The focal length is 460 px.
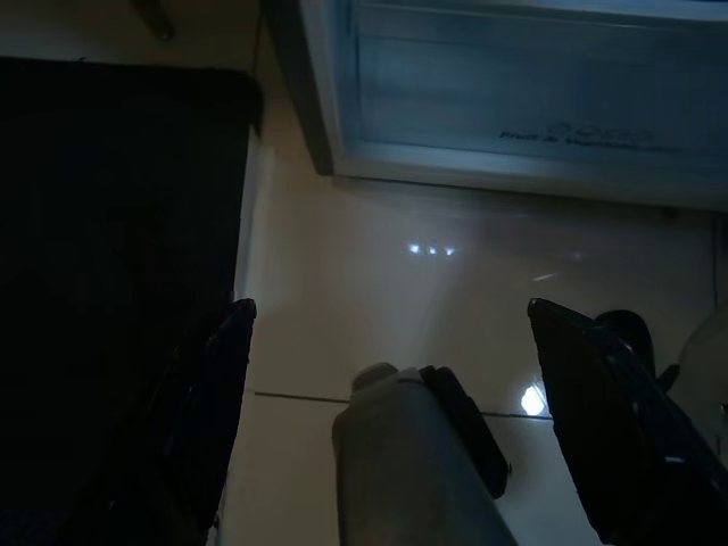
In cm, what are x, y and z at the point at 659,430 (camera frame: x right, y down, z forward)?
(4.3, 2.3, 6.6)

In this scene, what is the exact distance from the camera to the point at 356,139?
462 mm

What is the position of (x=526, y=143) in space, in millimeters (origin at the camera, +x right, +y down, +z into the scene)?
(155, -125, 435)

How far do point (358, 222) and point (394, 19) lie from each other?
0.279 meters

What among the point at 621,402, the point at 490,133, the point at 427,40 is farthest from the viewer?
the point at 490,133

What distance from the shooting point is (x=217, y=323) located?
0.291 feet

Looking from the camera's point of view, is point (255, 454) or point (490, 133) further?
point (255, 454)

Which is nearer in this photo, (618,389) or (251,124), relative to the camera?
(618,389)

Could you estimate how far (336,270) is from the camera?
0.546 metres

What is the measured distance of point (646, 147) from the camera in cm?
41.4

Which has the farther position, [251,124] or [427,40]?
[251,124]

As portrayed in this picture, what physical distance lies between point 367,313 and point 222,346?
0.459 m

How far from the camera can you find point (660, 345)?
20.54 inches

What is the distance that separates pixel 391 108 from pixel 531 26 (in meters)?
0.148

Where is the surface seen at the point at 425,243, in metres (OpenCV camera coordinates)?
(0.073, -0.036, 0.544)

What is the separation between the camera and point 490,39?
0.295 m

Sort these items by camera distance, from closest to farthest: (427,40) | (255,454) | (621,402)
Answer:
(621,402)
(427,40)
(255,454)

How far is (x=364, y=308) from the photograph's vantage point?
54.2 centimetres

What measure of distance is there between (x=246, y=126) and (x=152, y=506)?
21.41 inches

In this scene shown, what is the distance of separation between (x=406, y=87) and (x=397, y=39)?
0.060 metres

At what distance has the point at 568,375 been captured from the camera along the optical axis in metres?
0.089

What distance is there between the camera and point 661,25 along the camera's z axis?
10.26 inches

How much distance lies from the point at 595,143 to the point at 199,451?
17.55 inches
